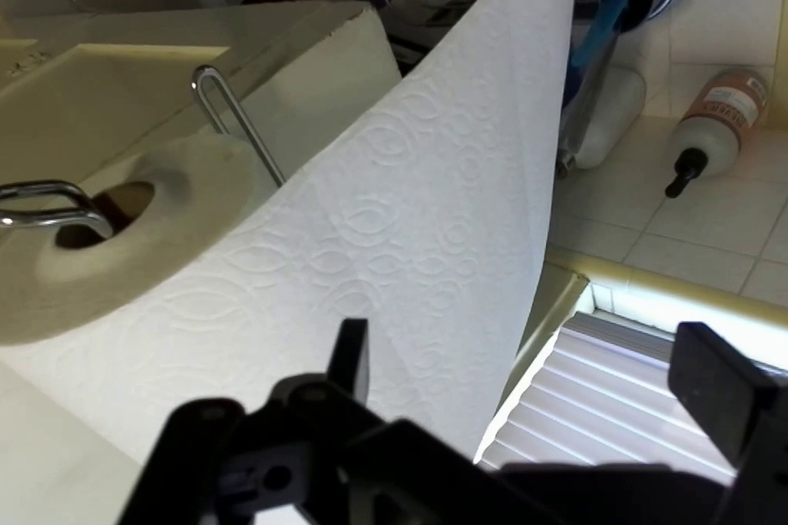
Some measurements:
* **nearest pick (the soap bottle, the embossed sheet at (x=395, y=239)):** embossed sheet
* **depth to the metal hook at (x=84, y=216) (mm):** 208
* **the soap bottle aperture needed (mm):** 65
